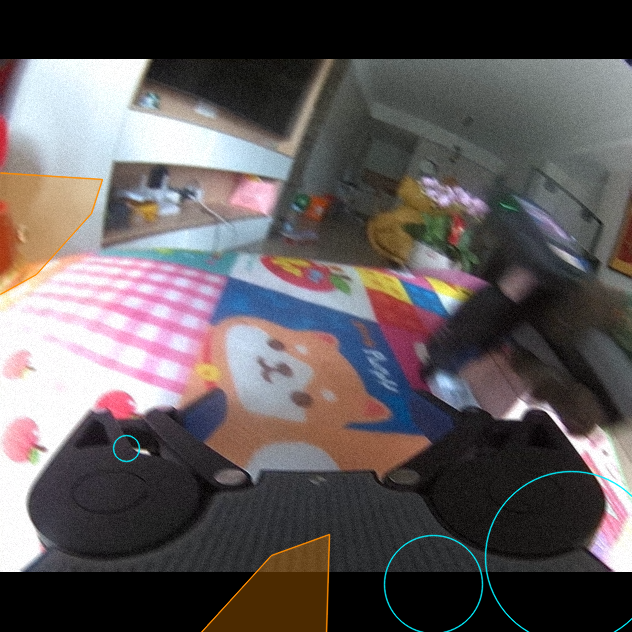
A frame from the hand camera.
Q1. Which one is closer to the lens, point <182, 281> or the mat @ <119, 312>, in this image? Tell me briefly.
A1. The mat @ <119, 312>, I think.

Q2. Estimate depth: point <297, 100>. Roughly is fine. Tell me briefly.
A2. Somewhere near 72 inches.

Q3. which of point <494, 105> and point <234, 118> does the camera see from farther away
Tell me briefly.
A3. Point <494, 105> sits farther back.

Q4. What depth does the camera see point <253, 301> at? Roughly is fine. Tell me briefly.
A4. The depth is 12 inches.

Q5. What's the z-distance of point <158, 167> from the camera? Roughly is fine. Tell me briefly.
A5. Depth: 50 inches.

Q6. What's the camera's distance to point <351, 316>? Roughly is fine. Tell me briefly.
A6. Estimated at 15 inches.

